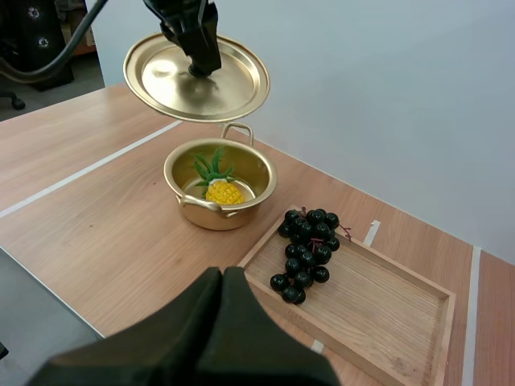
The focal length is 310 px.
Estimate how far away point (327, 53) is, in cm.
49.3
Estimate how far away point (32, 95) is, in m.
1.86
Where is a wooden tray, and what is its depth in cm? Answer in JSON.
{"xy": [378, 314], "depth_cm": 40.0}
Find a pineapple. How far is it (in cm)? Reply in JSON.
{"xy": [220, 192], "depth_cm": 45.2}
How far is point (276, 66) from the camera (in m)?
0.55
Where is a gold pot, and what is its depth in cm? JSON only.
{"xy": [254, 173], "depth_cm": 52.3}
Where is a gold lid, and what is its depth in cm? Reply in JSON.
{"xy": [222, 96], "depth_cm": 38.3}
